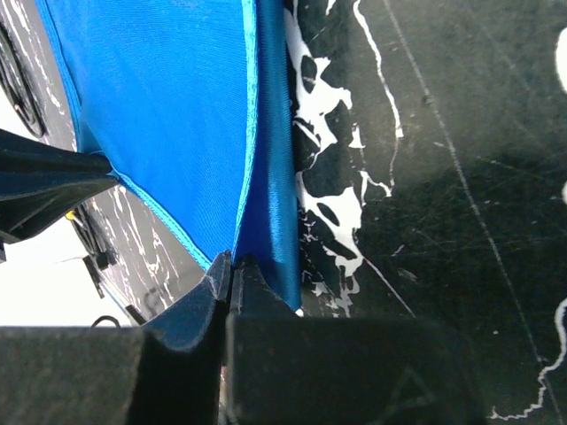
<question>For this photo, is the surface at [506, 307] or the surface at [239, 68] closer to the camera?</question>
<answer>Comparing the surface at [506, 307] and the surface at [239, 68], the smaller distance from the camera belongs to the surface at [506, 307].</answer>
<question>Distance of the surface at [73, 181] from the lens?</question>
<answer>The distance from the camera to the surface at [73, 181] is 24.5 cm.</answer>
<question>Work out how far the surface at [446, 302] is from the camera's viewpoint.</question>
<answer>Along the camera's viewing axis, the surface at [446, 302] is 10.4 cm out.</answer>
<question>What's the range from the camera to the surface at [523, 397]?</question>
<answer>Relative to the camera, the surface at [523, 397] sits at a depth of 9.8 cm.</answer>
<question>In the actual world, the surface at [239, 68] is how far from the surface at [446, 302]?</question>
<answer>The Euclidean distance from the surface at [239, 68] to the surface at [446, 302] measures 9.1 cm.</answer>
